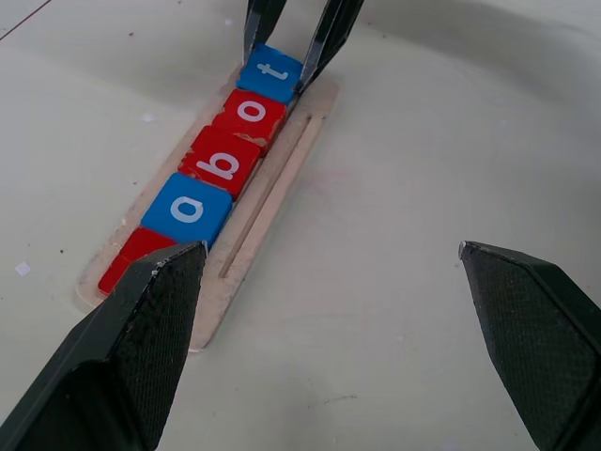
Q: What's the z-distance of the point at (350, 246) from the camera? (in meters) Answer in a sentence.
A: From the lens, the point at (350, 246) is about 0.183 meters away.
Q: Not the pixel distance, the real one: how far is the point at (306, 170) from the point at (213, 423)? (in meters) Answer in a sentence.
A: The point at (306, 170) and the point at (213, 423) sit about 0.126 meters from each other.
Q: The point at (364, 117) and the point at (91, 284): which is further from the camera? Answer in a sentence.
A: Of the point at (364, 117) and the point at (91, 284), the one farther from the camera is the point at (364, 117).
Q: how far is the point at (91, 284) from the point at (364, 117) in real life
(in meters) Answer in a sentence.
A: Going straight from the point at (364, 117) to the point at (91, 284) covers 0.169 meters.
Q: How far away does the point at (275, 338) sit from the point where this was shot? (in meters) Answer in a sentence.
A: The camera is separated from the point at (275, 338) by 0.157 meters.
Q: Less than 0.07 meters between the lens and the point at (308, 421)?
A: Nope.
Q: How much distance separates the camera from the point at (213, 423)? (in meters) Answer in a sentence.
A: The point at (213, 423) has a depth from the camera of 0.139 meters.
